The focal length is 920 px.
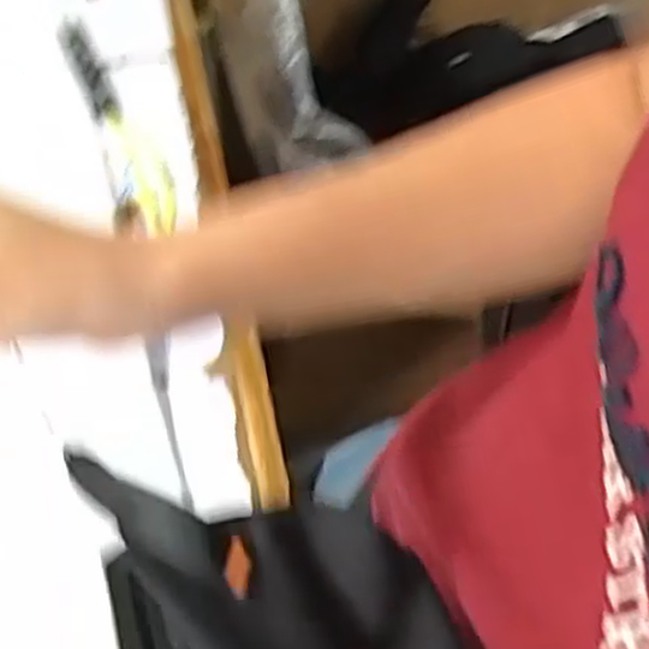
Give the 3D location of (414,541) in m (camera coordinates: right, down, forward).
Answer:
(0.027, 0.069, 0.307)

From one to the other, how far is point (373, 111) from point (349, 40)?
140 millimetres

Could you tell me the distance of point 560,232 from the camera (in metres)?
0.360

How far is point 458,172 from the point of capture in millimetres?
340

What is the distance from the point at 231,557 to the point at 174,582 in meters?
0.017

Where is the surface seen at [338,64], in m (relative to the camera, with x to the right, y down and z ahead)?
(0.017, -0.382, 1.346)

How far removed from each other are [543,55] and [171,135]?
3.044 feet

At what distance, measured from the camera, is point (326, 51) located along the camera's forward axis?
132.0 cm

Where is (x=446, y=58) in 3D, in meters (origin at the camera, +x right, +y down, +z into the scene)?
(0.177, -0.400, 1.400)

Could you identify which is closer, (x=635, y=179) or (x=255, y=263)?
(x=635, y=179)

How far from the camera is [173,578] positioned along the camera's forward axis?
235 mm

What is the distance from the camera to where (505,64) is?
1422 mm

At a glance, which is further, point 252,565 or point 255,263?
point 255,263

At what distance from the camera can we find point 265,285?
32.5cm

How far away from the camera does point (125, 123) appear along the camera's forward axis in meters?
0.650

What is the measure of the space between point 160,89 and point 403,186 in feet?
1.279

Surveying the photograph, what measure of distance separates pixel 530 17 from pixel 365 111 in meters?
0.267

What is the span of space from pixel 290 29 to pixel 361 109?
557mm

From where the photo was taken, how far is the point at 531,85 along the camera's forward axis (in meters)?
0.373

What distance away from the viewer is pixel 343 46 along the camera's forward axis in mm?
1322
